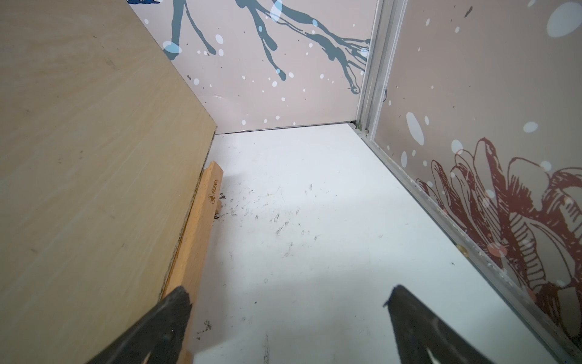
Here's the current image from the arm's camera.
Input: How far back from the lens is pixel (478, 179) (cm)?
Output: 26.4 cm
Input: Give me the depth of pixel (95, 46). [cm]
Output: 17.2 cm
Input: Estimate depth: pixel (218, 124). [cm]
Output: 46.7 cm
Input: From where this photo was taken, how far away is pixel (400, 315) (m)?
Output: 0.086 m
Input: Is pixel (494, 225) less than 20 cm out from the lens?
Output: no
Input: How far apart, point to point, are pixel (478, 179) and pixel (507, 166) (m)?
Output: 0.039 m
